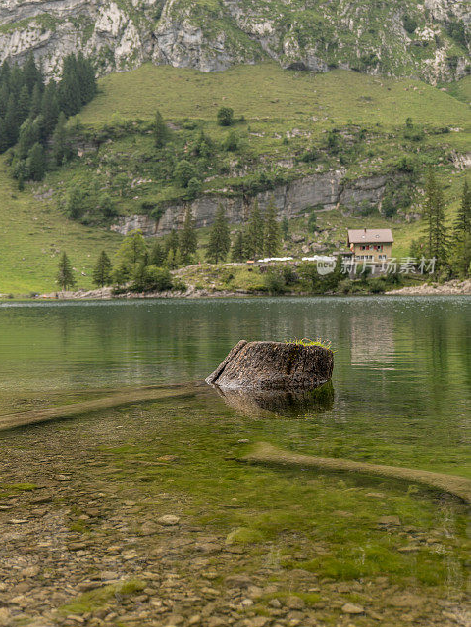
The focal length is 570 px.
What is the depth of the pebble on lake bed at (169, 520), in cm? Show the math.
Edge pixels: (157, 520), (179, 520)
Real size ≈ 35.4 cm
Size in pixels = 179 - 157 = 22 px
Depth = focal length × real size / size in pixels = 570 × 35.4 / 22 = 917.2 cm
